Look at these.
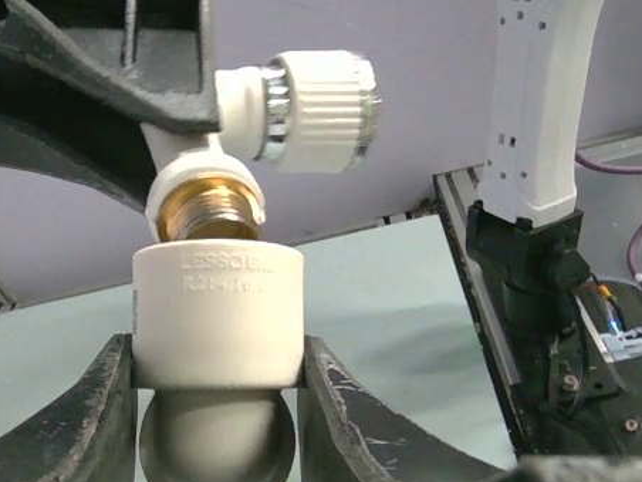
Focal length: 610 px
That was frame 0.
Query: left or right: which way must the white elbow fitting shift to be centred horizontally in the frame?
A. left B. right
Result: B
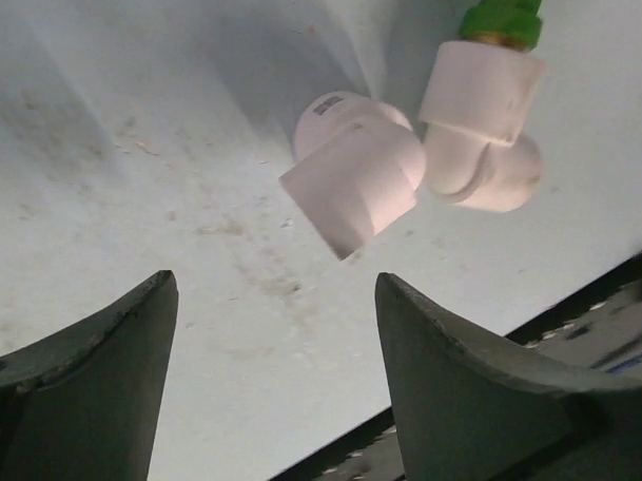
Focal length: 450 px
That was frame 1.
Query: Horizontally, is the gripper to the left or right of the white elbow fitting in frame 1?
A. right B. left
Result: B
